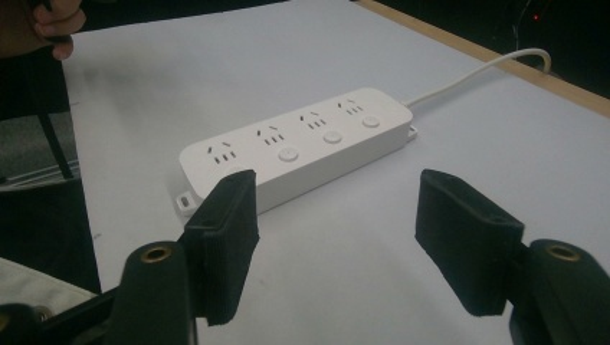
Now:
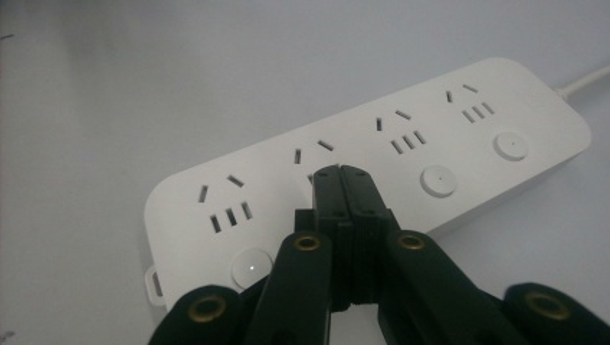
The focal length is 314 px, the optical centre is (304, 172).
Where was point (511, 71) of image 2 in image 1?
[373, 92]
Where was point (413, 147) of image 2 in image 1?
[319, 125]
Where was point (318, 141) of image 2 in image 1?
[269, 126]
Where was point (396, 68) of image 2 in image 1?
[318, 103]
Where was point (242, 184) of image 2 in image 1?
[229, 145]
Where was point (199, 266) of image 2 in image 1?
[210, 175]
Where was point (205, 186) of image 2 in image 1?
[210, 147]
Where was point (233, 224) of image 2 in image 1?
[226, 160]
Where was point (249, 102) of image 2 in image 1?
[230, 124]
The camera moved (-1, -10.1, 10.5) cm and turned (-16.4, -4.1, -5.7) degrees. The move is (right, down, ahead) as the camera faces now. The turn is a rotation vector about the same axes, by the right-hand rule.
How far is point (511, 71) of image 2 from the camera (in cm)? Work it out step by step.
Match in image 1: (373, 92)
Lens distortion: small
With the camera's turn undone = (373, 92) rotated by (16.4, 4.1, 5.7) degrees = (421, -7)
Parallax in x = 421 − 511 = -90 px
Pixels from centre = 421 − 304 = 117 px
Depth = (focal length × move right − pixels from centre × move ahead) ÷ parallax = (314 × (-1) − 117 × 10.5) ÷ (-90) = (-314 − 1228.5) ÷ (-90) = -1542.5 ÷ (-90) = 17.1 cm
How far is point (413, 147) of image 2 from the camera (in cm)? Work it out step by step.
Match in image 1: (319, 125)
Lens distortion: small
With the camera's turn undone = (319, 125) rotated by (16.4, 4.1, 5.7) degrees = (354, 29)
Parallax in y = 29 − 147 = -118 px
Pixels from centre = 29 − 172 = -143 px
Depth = (focal length × move down − pixels from centre × move ahead) ÷ parallax = (314 × (-10.1) − (-143) × 10.5) ÷ (-118) = (-3171.4 − (-1501.5)) ÷ (-118) = -1669.9 ÷ (-118) = 14.2 cm
